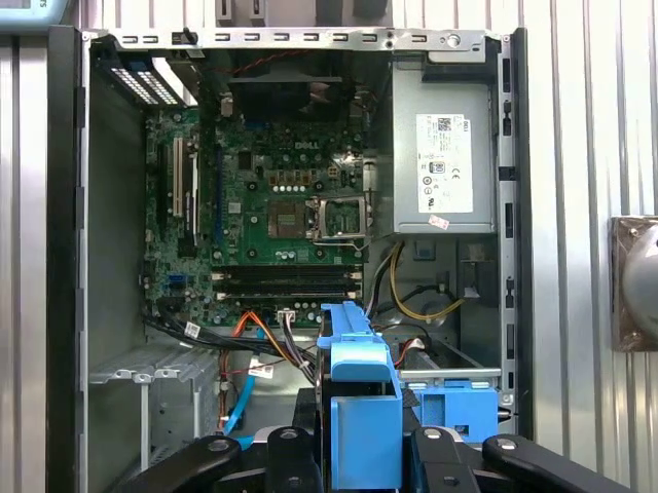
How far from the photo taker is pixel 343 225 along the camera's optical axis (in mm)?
455

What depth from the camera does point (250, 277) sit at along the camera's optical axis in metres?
0.446

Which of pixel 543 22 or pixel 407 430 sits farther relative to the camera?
pixel 543 22

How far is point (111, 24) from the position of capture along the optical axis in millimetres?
477

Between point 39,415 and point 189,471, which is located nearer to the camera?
point 189,471

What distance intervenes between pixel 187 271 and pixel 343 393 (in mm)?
362

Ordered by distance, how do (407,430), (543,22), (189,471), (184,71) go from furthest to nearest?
(543,22), (184,71), (407,430), (189,471)

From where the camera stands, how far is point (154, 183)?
454 mm

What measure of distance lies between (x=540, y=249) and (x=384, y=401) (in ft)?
1.428

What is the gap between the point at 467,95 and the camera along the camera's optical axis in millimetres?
320

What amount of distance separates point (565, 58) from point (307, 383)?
492mm

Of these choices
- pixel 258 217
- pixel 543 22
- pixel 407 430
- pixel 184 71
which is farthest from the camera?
pixel 543 22

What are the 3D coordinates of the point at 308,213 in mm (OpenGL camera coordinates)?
(-19, 42, -455)

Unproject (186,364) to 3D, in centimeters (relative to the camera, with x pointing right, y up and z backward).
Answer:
(-12.2, -9.9, -35.5)

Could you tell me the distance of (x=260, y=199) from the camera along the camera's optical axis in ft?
1.494

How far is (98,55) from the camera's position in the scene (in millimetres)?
319

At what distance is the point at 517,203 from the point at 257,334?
0.269m

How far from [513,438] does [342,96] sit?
0.306 meters

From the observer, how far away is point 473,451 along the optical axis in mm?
114

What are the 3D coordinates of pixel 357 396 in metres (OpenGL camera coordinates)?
(0.009, -0.043, -0.120)

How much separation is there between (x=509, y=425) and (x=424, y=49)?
0.960 ft

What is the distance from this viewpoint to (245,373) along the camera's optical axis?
413 millimetres

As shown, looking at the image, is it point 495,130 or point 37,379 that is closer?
point 495,130
